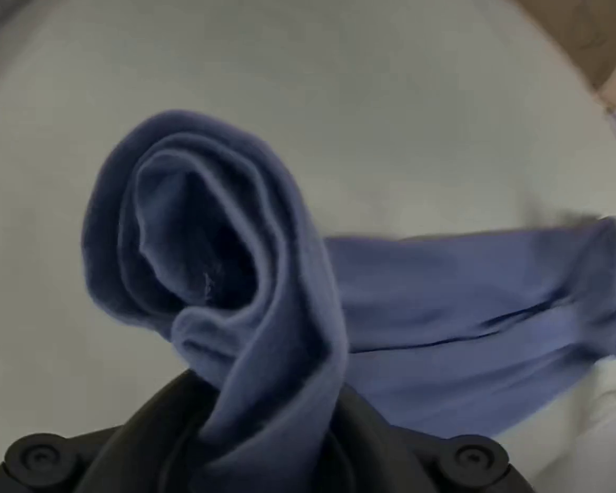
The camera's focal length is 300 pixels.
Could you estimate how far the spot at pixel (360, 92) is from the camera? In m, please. 0.279 m
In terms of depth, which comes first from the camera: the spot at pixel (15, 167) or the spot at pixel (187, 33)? The spot at pixel (15, 167)
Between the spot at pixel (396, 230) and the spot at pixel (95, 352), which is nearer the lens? The spot at pixel (95, 352)
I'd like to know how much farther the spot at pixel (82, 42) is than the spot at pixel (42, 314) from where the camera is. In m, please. 0.097 m
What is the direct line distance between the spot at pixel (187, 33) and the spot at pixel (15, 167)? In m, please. 0.254 m
